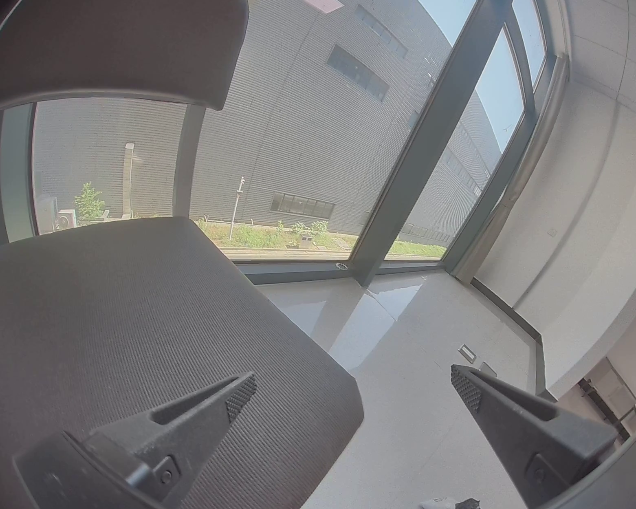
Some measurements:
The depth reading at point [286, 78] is 57.1 centimeters.
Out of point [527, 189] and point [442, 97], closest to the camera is point [442, 97].
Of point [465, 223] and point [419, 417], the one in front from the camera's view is point [419, 417].
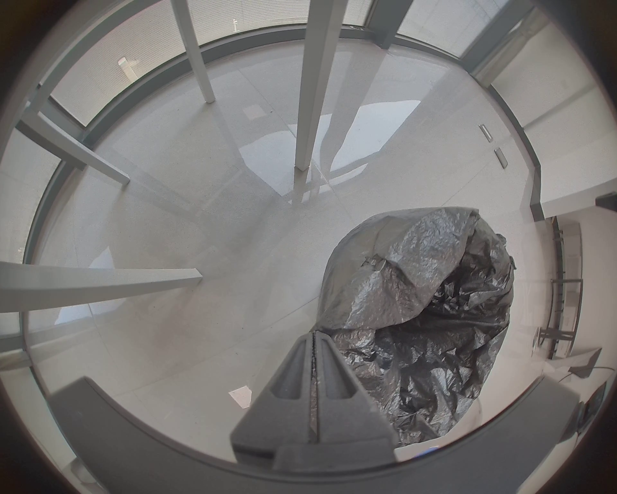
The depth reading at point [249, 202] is 33.6 centimeters.
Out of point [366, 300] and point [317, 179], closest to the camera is point [366, 300].
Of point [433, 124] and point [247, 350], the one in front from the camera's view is point [247, 350].
